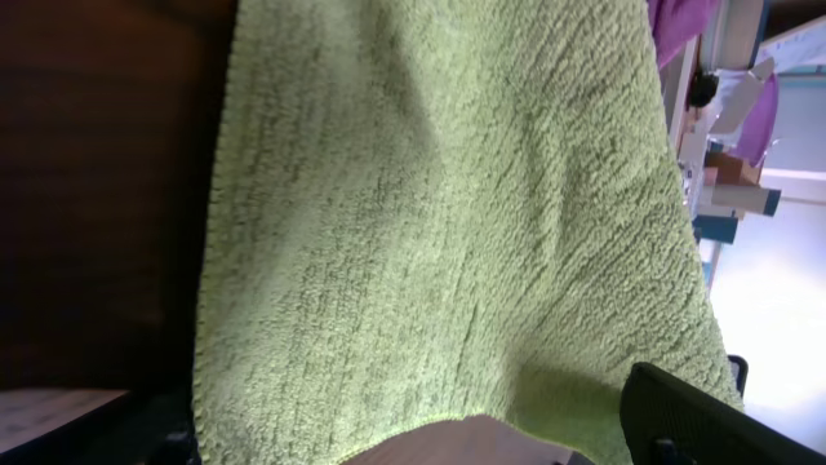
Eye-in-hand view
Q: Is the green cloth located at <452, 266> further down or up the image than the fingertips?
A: Up
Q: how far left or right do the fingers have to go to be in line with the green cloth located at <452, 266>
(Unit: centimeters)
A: Right: 1.6 cm
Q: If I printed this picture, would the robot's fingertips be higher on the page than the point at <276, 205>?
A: No
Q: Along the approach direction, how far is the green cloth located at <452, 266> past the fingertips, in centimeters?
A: Roughly 8.5 cm
